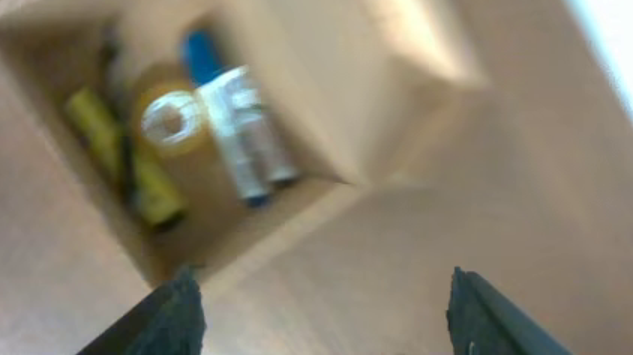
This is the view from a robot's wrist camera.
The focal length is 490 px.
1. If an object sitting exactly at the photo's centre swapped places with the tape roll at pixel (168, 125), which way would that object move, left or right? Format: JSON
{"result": "left"}
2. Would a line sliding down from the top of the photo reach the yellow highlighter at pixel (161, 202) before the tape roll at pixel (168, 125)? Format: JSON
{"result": "no"}
